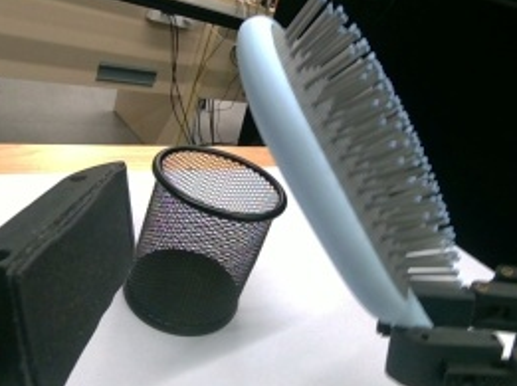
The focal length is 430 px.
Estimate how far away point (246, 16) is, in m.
1.64
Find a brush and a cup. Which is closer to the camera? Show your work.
Brush: pixel (333, 123), depth ~ 14.0 cm
Cup: pixel (183, 307), depth ~ 27.0 cm
Depths: 14.0 < 27.0
Closer to the camera: brush
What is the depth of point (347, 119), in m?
0.14
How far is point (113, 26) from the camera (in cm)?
138.7
